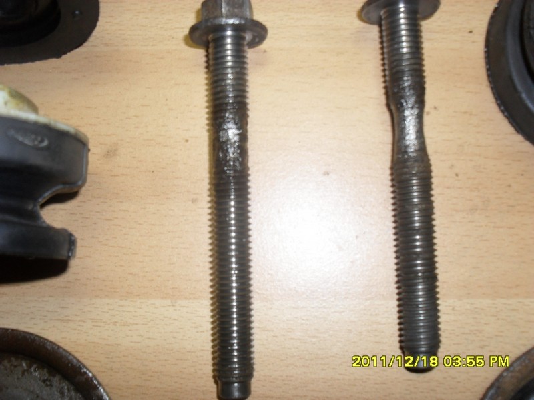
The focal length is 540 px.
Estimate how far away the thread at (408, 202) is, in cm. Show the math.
Edge pixels: (399, 6), (421, 353)
True size ≈ 10.5 cm
Size in the image = √((421 − 399)² + (353 − 6)²) = 348 px
Depth = focal length × true size ÷ size in the image = 540 × 10.5 ÷ 348 = 16.3 cm
